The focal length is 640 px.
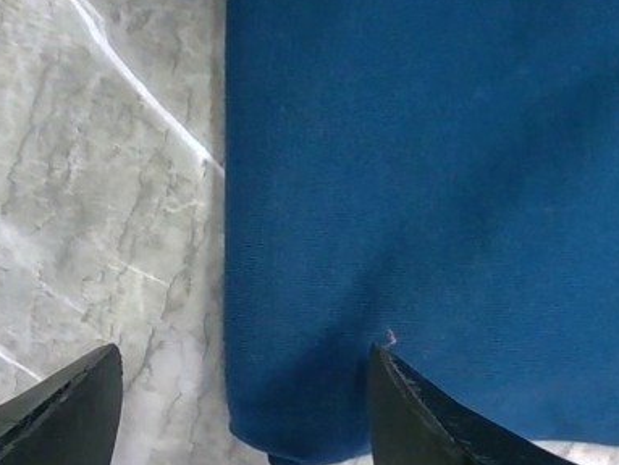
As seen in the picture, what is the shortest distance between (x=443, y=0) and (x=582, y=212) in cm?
6.7

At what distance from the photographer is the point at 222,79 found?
163 millimetres

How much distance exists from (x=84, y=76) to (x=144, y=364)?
3.03 inches

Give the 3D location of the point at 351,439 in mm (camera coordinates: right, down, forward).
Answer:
(12, 58, 176)

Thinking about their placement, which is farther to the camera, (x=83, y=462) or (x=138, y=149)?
(x=138, y=149)

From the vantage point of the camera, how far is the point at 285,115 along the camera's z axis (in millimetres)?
160

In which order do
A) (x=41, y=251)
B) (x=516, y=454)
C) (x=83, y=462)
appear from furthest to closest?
(x=41, y=251)
(x=83, y=462)
(x=516, y=454)

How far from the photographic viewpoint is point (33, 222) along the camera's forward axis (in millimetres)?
159

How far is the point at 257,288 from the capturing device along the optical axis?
6.50 inches

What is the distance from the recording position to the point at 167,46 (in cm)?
15.9

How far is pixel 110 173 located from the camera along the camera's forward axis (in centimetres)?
16.1

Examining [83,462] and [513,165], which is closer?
[83,462]

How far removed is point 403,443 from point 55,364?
10.4 centimetres

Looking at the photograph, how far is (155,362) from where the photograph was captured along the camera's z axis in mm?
172

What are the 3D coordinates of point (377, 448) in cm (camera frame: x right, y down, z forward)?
(1.4, 4.5, 13.0)

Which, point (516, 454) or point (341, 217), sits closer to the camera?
point (516, 454)

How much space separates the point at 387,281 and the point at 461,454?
0.288 ft

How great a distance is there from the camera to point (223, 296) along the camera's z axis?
0.172 metres

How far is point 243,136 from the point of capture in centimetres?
16.1

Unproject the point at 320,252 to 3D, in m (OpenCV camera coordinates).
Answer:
(0.003, 0.005, 0.166)

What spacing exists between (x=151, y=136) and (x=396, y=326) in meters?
0.082

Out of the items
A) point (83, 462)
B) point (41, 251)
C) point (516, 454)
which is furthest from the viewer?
point (41, 251)
